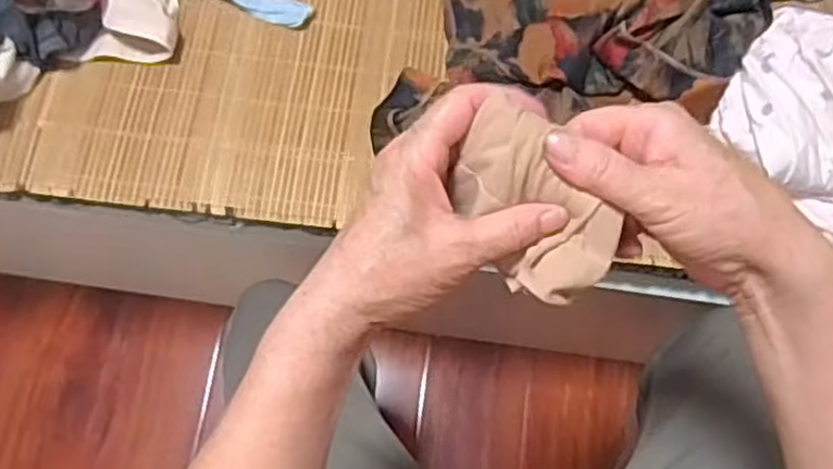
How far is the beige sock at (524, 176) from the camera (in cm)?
36.2
